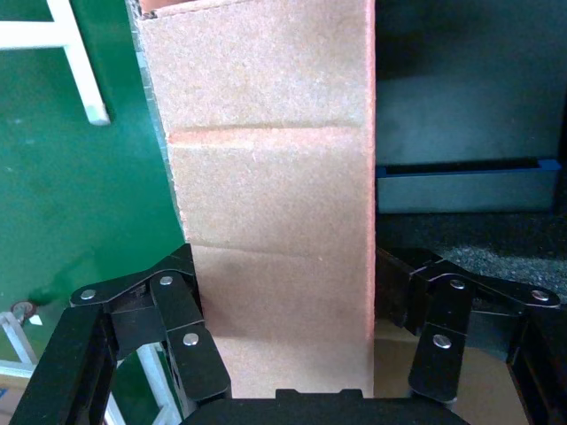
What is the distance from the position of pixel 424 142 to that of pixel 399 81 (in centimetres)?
6.1

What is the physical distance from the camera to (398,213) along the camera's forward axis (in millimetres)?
374

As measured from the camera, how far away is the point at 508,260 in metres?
0.300

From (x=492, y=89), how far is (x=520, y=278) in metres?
0.157

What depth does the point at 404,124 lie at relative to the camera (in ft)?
1.178

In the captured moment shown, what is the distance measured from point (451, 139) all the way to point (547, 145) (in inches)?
3.07

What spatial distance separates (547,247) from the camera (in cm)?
30.3

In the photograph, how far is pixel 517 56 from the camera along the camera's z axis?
318 mm

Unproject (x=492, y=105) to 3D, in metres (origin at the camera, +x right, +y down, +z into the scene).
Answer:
(0.178, -0.091, 0.337)

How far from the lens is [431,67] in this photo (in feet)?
1.096

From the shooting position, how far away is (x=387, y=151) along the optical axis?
37.2cm

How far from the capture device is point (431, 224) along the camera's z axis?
35.3cm

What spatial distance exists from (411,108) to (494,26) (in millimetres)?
85

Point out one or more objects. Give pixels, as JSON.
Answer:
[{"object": "small box", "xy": [272, 203]}]

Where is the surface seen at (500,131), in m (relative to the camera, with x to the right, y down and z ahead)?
(0.189, -0.071, 0.344)
